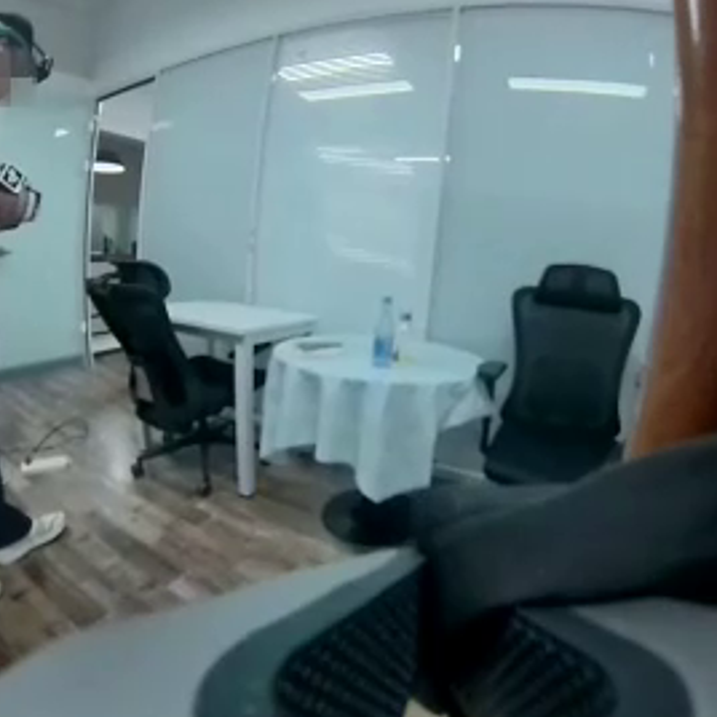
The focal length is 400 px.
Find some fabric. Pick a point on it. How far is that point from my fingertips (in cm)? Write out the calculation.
Where the fingertips would meet: pixel (447, 545), depth ≈ 11.0 cm
Fabric: pixel (367, 416), depth ≈ 116.5 cm
Ahead = object depth - fingertip depth = 116.5 - 11.0 = 105.5 cm
Right of the fingertips ≈ -15.9 cm
Down from the fingertips ≈ 11.1 cm
Distance = √(ahead² + right² + down²) = √(105.5² + (-15.9)² + 11.1²) = 107.3 cm
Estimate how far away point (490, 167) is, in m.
1.77
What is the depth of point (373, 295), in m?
2.04
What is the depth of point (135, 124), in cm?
260.0
